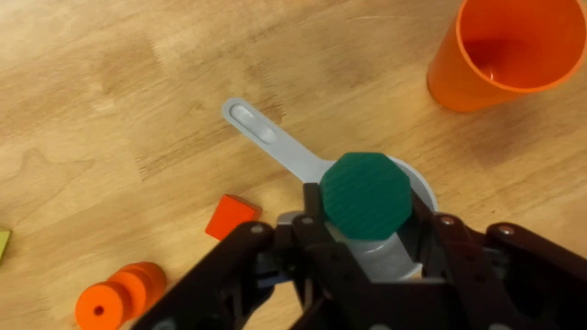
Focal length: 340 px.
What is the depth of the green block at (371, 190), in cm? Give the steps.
Real size ≈ 4.0 cm
Endpoints: (336, 226), (397, 165)
Size in the image = √((397 − 336)² + (226 − 165)²) = 86 px
Depth = focal length × real size ÷ size in the image = 340 × 4.0 ÷ 86 = 15.8 cm
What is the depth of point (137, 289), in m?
0.248
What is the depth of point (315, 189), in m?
0.157
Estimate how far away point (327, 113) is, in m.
0.287
